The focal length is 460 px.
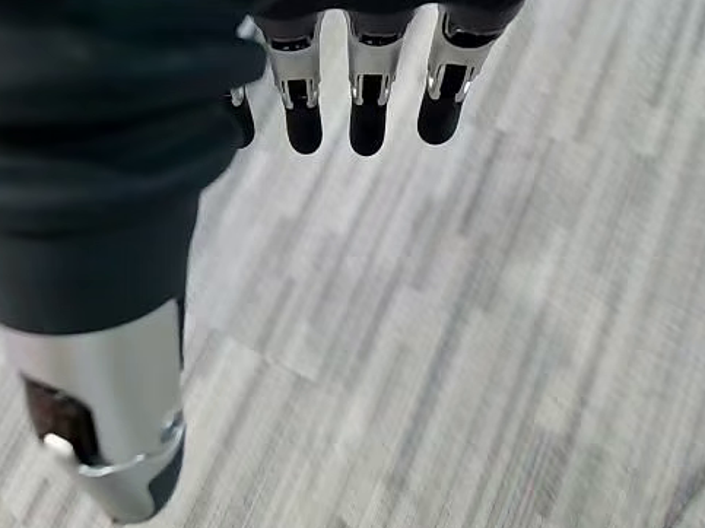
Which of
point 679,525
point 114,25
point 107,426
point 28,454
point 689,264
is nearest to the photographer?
point 114,25

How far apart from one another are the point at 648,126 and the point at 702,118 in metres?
0.057

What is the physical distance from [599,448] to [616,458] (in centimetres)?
1.9

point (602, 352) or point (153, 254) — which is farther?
point (602, 352)

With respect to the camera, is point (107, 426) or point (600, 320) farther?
point (600, 320)

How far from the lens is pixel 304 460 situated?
668 millimetres

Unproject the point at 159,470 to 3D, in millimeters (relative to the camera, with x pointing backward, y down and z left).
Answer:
(-93, 42, 40)

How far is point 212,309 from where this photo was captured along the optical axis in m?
0.791

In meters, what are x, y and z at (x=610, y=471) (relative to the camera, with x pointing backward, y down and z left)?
(-0.536, 0.231, -0.286)

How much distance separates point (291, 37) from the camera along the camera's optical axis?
138 mm

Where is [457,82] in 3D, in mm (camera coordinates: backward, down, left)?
(-156, -61, -35)

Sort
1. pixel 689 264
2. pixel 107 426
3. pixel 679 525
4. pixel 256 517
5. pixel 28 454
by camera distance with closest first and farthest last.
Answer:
1. pixel 107 426
2. pixel 679 525
3. pixel 689 264
4. pixel 256 517
5. pixel 28 454

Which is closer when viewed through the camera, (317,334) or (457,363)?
(457,363)

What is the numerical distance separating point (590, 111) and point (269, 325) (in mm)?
558

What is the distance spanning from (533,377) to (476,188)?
0.868 feet

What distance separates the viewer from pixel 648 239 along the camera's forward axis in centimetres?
57.8

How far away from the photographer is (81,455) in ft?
0.257

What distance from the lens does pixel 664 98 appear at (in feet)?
2.012

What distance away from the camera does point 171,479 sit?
10.0cm

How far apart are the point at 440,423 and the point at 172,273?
596 mm

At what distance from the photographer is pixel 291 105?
176 millimetres

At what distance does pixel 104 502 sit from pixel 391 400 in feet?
1.883

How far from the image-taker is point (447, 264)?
2.155 ft
